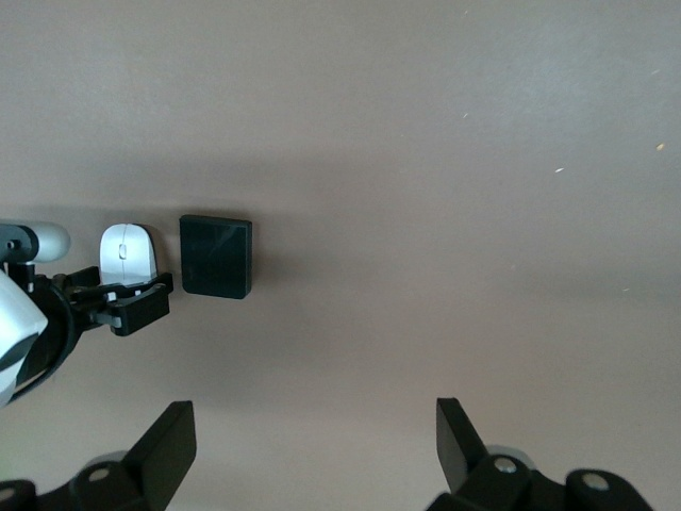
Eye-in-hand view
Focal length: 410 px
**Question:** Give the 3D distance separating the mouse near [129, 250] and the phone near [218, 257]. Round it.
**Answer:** 4 inches

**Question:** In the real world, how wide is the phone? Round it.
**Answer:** 3 inches

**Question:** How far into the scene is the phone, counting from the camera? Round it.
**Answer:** 16 inches

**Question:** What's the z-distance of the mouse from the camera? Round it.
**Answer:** 16 inches

